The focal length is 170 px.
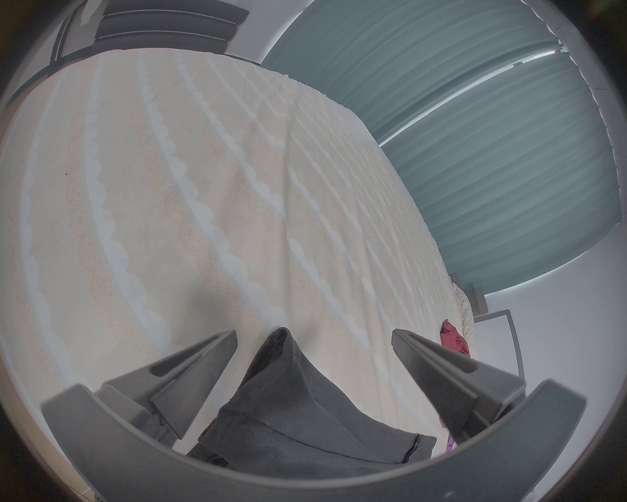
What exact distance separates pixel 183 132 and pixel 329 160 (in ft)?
0.92

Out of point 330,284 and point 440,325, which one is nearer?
point 330,284

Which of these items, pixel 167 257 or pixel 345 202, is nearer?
pixel 167 257

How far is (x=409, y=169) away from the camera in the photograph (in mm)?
1184

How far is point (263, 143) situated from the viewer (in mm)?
218

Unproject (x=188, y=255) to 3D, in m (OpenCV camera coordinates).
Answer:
(-0.097, 0.004, 0.114)

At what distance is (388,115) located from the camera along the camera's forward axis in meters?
1.05

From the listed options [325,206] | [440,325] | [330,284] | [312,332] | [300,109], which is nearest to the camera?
[312,332]

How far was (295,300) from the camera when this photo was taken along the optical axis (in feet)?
0.55

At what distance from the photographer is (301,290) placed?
17.7cm

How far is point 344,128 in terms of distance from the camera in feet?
1.84

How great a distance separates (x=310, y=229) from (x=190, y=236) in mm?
140

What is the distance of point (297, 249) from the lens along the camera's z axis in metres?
0.19

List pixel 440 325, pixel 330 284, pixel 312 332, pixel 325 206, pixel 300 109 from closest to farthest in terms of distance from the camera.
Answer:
pixel 312 332 → pixel 330 284 → pixel 325 206 → pixel 300 109 → pixel 440 325

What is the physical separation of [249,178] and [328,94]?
163.9 cm

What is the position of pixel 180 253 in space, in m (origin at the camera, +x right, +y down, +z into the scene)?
(-0.102, 0.002, 0.111)

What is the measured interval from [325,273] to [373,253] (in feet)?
0.48

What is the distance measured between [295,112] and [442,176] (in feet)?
4.35

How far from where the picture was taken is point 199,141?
15.0cm

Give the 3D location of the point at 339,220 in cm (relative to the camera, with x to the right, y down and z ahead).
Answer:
(4.4, -5.0, 27.4)

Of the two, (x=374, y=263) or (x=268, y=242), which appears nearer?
(x=268, y=242)

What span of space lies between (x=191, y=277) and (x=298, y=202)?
0.520 ft

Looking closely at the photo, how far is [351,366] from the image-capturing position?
182mm
